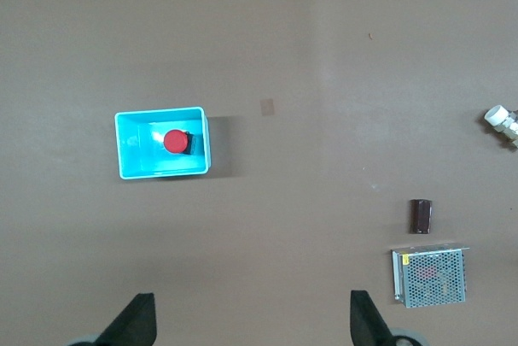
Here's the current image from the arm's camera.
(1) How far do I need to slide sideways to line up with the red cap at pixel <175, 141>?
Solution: Left: 150mm
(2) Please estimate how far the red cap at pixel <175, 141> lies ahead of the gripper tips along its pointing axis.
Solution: 370mm
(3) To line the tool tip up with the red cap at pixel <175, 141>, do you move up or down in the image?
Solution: Up
